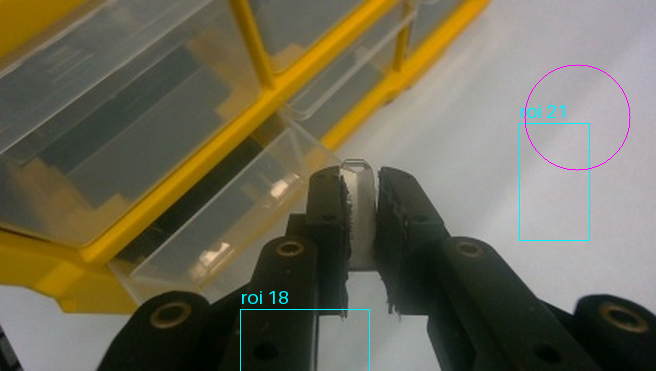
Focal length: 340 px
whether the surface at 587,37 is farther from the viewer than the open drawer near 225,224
Yes
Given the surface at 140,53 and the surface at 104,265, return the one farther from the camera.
The surface at 104,265
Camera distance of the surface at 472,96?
30.0 centimetres
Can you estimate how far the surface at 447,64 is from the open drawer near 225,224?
24.9 centimetres
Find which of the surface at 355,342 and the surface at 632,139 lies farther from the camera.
The surface at 632,139
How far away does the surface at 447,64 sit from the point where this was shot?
31.4 centimetres
